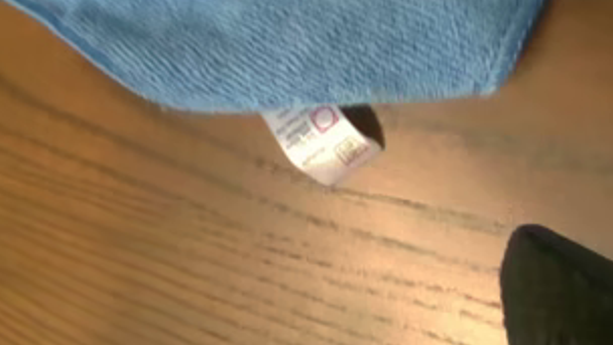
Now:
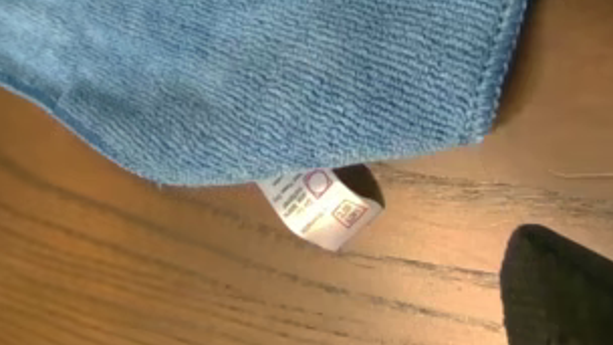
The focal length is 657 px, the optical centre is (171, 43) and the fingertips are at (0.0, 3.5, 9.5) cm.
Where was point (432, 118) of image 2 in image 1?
[451, 64]
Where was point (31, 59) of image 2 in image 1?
out of view
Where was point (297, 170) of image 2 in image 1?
[307, 103]
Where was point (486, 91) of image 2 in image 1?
[508, 44]
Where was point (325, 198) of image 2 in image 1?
[329, 134]
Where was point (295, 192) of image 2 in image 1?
[299, 126]
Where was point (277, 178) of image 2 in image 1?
[284, 110]
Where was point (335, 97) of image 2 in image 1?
[357, 37]
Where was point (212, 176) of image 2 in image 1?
[221, 103]
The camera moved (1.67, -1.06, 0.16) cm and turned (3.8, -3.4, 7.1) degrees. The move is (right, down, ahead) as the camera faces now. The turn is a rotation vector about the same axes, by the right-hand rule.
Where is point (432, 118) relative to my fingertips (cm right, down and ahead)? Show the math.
Same point in image 1: (451, 64)
Lens distortion: small
Corrected for the turn = (451, 64) rotated by (-3.8, 3.4, -7.1) degrees = (502, 70)
Disparity in x = 502 - 432 = 70 px
Pixels from centre = 502 - 171 = 331 px
Depth = (focal length × move right - pixels from centre × move ahead) / disparity = (657 × 1.67 - 331 × 0.16) / 70 = (1097.19 - 52.96) / 70 = 1044.23 / 70 = 14.9 cm
Right of the camera = (x - centre x) × depth / focal length = (432 - 171) × 14.9 / 657 = 5.9 cm
Down from the camera = (y - centre y) × depth / focal length = (118 - 43) × 14.9 / 657 = 1.7 cm
Offset = (right, down, depth) - fingertips = (5.9, 1.7, 14.9) - (0.0, 3.5, 9.5) = (5.9, -1.8, 5.4) cm
Would the fingertips close on that exact spot? no
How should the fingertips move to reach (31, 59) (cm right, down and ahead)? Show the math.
Same point in image 1: out of view, so can't triangulate
Depth ≈ 26.3 cm
Right of the camera = (x - centre x) × depth / focal length = (31 - 171) × 26.3 / 657 = -5.6 cm
Down from the camera = (y - centre y) × depth / focal length = (59 - 43) × 26.3 / 657 = 0.6 cm
Offset = (right, down, depth) - fingertips = (-5.6, 0.6, 26.3) - (0.0, 3.5, 9.5) = (-5.6, -2.9, 16.8) cm
Would the fingertips close on that exact spot? no
